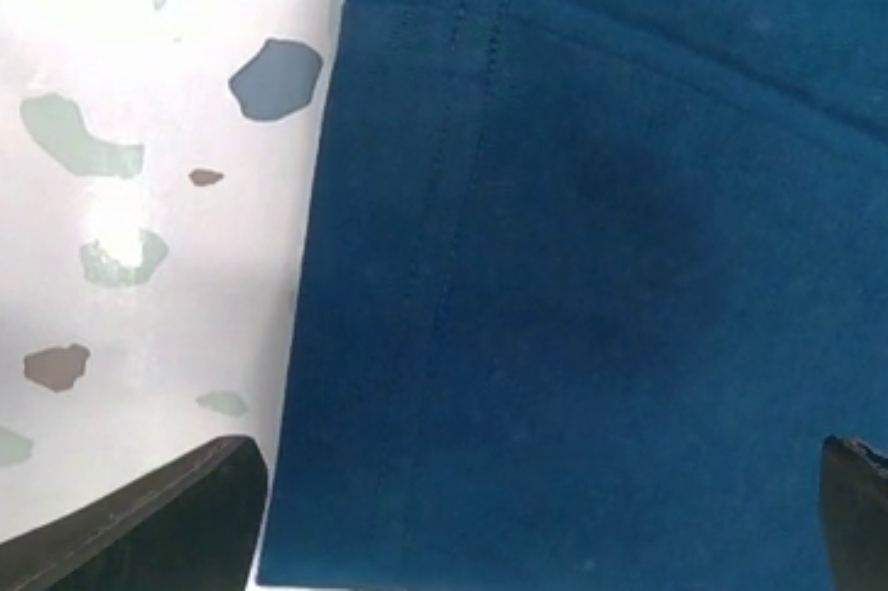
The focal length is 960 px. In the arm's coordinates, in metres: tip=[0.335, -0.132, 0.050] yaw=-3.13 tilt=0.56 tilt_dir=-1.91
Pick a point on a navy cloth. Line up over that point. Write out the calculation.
Navy cloth: at (872, 72)
Where the gripper would land: (502, 365)
Gap right in the image ~ 0.072 m
Gap up in the image ~ 0.054 m
Image right, in the arm's axes = (cos(yaw), sin(yaw)) = (cos(-3.13), sin(-3.13)) = (-1.000, -0.012)
Image up, in the arm's axes = (-sin(yaw), cos(yaw)) = (0.012, -1.000)
Move = gap right * image right + gap up * image up = 0.072 * (-1.000, -0.012) + 0.054 * (0.012, -1.000) = (-0.071, -0.055) m
Goal = tip + move = (0.335, -0.132) + (-0.071, -0.055) = (0.264, -0.187) m
Length of the move = sqrt((-0.071)**2 + (-0.055)**2) = 0.090 m
Lined up before moving (within 0.02 m)? 0.090 >= 0.02, so no
